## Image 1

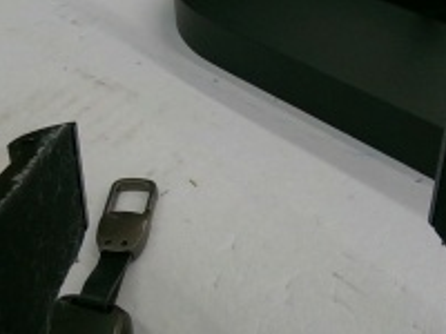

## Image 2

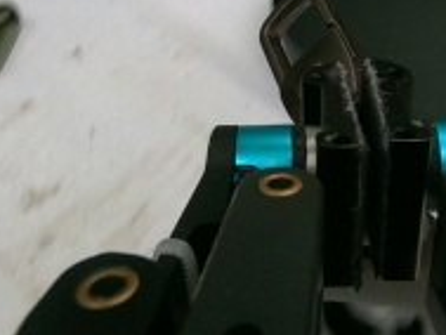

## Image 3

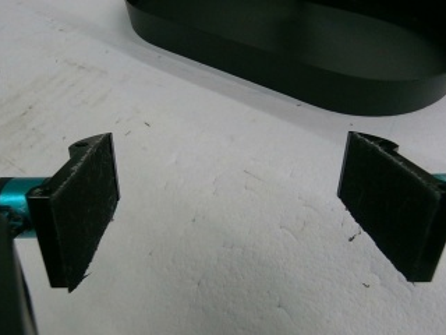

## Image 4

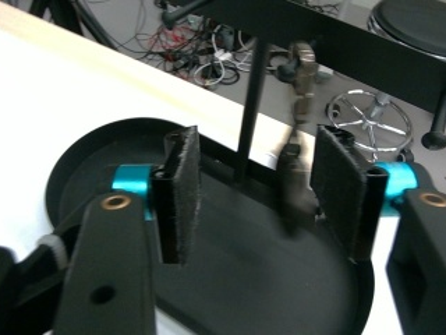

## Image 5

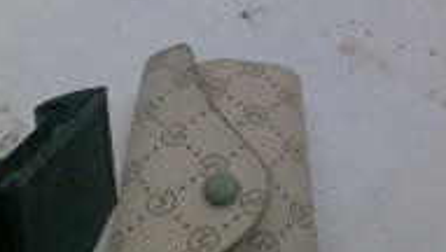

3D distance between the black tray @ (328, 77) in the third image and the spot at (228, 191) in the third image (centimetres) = 10
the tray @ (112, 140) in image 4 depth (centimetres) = 32
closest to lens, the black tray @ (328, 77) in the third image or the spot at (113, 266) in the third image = spot at (113, 266) in the third image
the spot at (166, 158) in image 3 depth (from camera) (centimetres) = 19
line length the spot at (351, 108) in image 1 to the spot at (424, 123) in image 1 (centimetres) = 4
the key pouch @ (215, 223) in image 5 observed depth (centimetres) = 14
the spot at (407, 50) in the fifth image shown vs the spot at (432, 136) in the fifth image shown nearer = spot at (432, 136) in the fifth image shown
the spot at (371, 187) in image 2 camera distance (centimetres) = 9
